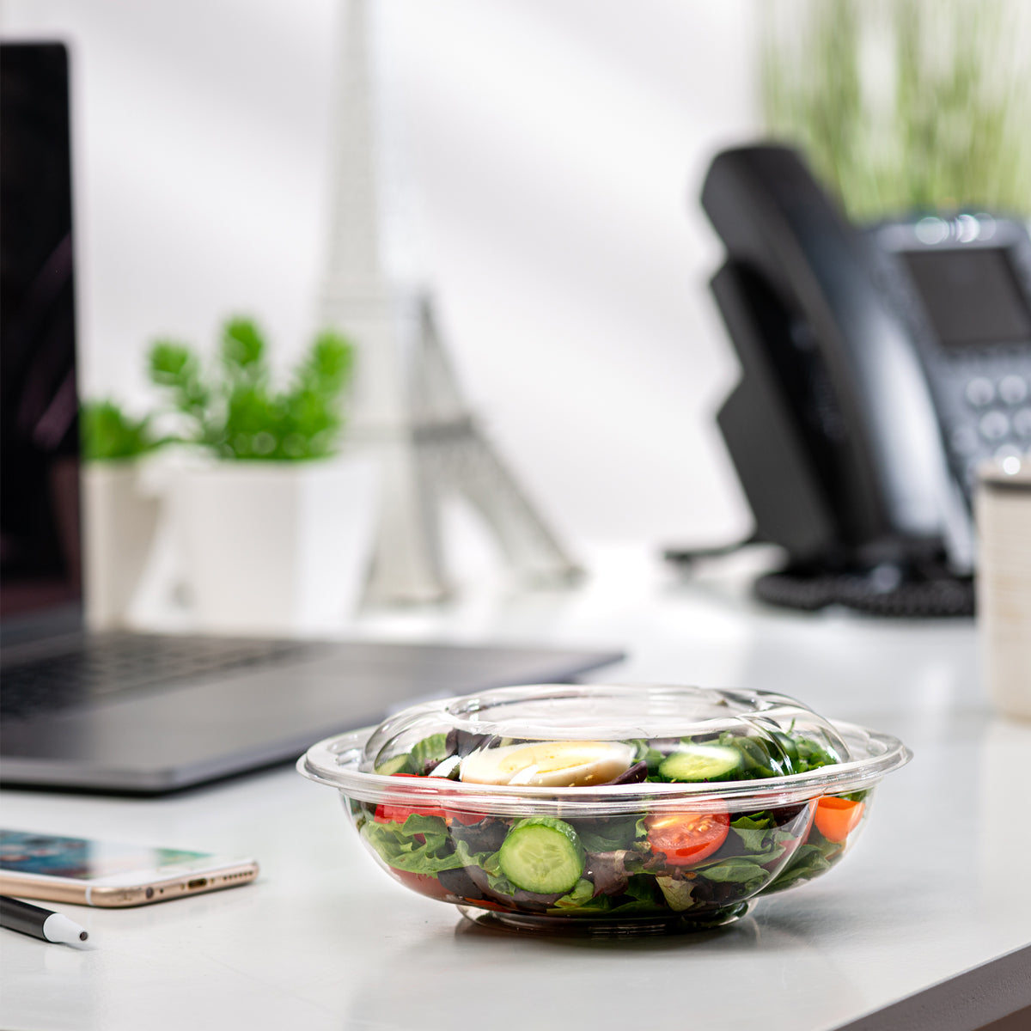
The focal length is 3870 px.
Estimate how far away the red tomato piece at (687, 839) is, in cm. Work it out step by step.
Edge pixels: (647, 838), (728, 832)
Real size ~ 2.2 cm
Apparent size = sqrt((728 - 647)**2 + (838 - 832)**2) = 81 px
Depth = focal length * real size / apparent size = 3870 * 2.2 / 81 = 105.1 cm
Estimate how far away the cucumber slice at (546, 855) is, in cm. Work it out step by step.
Edge pixels: (498, 855), (584, 855)
Real size ~ 2.3 cm
Apparent size = 584 - 498 = 86 px
Depth = focal length * real size / apparent size = 3870 * 2.3 / 86 = 103.5 cm
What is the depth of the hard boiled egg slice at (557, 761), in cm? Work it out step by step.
Edge pixels: (460, 763), (631, 763)
Real size ~ 4.6 cm
Apparent size = 631 - 460 = 171 px
Depth = focal length * real size / apparent size = 3870 * 4.6 / 171 = 104.1 cm
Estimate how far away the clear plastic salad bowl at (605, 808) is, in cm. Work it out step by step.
Edge pixels: (297, 766), (902, 766)
Real size ~ 16.4 cm
Apparent size = 902 - 297 = 605 px
Depth = focal length * real size / apparent size = 3870 * 16.4 / 605 = 104.9 cm
